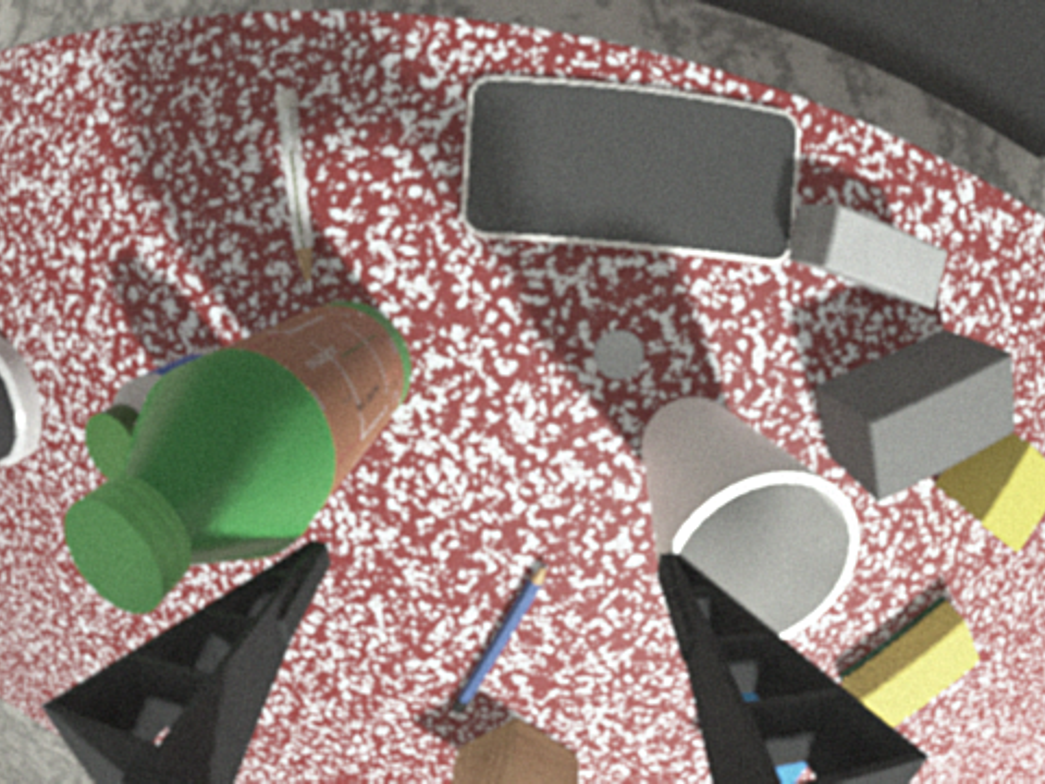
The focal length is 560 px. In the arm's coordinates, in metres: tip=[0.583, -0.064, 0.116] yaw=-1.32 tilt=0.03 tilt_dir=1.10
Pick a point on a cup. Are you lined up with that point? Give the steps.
Cup: pixel (756, 530)
Spot straight below the gripper: (512, 430)
Offset right in the picture ≈ 0.107 m
Offset up in the picture ≈ -0.022 m
Picture right, in the arm's axes = (cos(yaw), sin(yaw)) = (cos(-1.32), sin(-1.32)) = (0.248, -0.969)
Picture up, in the arm's axes = (-sin(yaw), cos(yaw)) = (0.969, 0.248)
Move = offset right · picture right + offset up · picture up = 0.107 · (0.248, -0.969) + (-0.022) · (0.969, 0.248) = (0.005, -0.109) m
Goal = tip + move = (0.583, -0.064) + (0.005, -0.109) = (0.588, -0.173) m
Distance to move = √(0.005² + (-0.109)²) = 0.109 m
Lined up (within 0.02 m)? 0.109 ≥ 0.02, so no
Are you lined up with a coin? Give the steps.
Coin: pixel (619, 353)
Spot straight below the gripper: (512, 430)
Offset right in the picture ≈ 0.048 m
Offset up in the picture ≈ 0.040 m
Picture right, in the arm's axes = (cos(yaw), sin(yaw)) = (cos(-1.32), sin(-1.32)) = (0.248, -0.969)
Picture up, in the arm's axes = (-sin(yaw), cos(yaw)) = (0.969, 0.248)
Move = offset right · picture right + offset up · picture up = 0.048 · (0.248, -0.969) + 0.040 · (0.969, 0.248) = (0.051, -0.037) m
Goal = tip + move = (0.583, -0.064) + (0.051, -0.037) = (0.634, -0.101) m
Distance to move = √(0.051² + (-0.037)²) = 0.063 m
Lined up (within 0.02 m)? 0.063 ≥ 0.02, so no
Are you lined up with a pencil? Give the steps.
Pencil: pixel (499, 639)
Spot straight below the gripper: (512, 430)
Offset right in the picture ≈ -0.005 m
Offset up in the picture ≈ -0.124 m
Picture right, in the arm's axes = (cos(yaw), sin(yaw)) = (cos(-1.32), sin(-1.32)) = (0.248, -0.969)
Picture up, in the arm's axes = (-sin(yaw), cos(yaw)) = (0.969, 0.248)
Move = offset right · picture right + offset up · picture up = -0.005 · (0.248, -0.969) + (-0.124) · (0.969, 0.248) = (-0.121, -0.026) m
Goal = tip + move = (0.583, -0.064) + (-0.121, -0.026) = (0.462, -0.090) m
Distance to move = √((-0.121)² + (-0.026)²) = 0.124 m
Lined up (within 0.02 m)? 0.124 ≥ 0.02, so no
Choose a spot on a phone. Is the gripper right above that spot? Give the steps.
Phone: pixel (630, 168)
Spot straight below the gripper: (512, 430)
Offset right in the picture ≈ 0.049 m
Offset up in the picture ≈ 0.123 m
Picture right, in the arm's axes = (cos(yaw), sin(yaw)) = (cos(-1.32), sin(-1.32)) = (0.248, -0.969)
Picture up, in the arm's axes = (-sin(yaw), cos(yaw)) = (0.969, 0.248)
Move = offset right · picture right + offset up · picture up = 0.049 · (0.248, -0.969) + 0.123 · (0.969, 0.248) = (0.131, -0.017) m
Goal = tip + move = (0.583, -0.064) + (0.131, -0.017) = (0.714, -0.081) m
Distance to move = √(0.131² + (-0.017)²) = 0.132 m
Lined up (within 0.02 m)? 0.132 ≥ 0.02, so no
